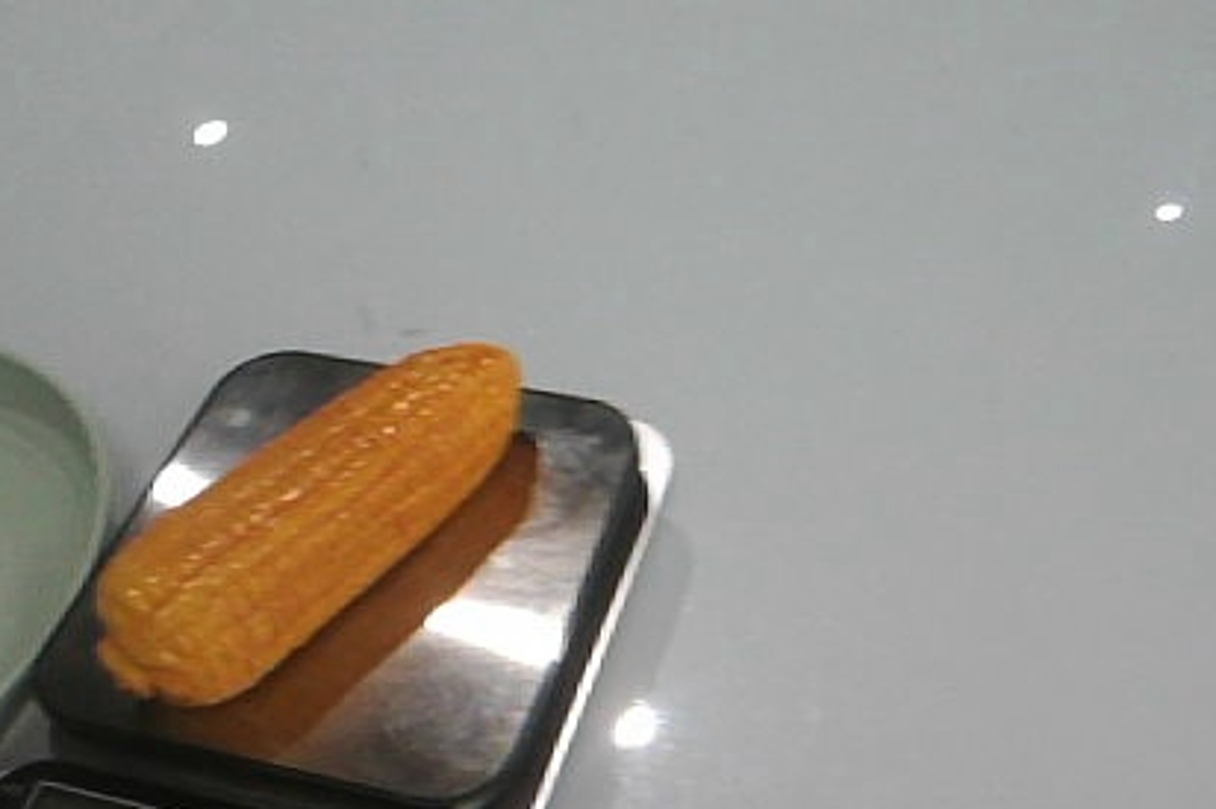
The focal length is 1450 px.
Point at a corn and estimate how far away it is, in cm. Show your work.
Location: (239, 569)
Endpoints: (114, 676), (508, 354)
Span in the image = sqrt((508 - 114)^2 + (676 - 354)^2) = 509 px
Physical span: about 13.2 cm
Distance from the camera = focal length * physical span / span in the image = 1450 * 13.2 / 509 = 37.6 cm
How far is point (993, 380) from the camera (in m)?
0.482
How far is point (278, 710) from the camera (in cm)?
37.1
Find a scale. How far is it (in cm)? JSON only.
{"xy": [398, 751], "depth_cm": 36.3}
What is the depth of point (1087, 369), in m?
0.482
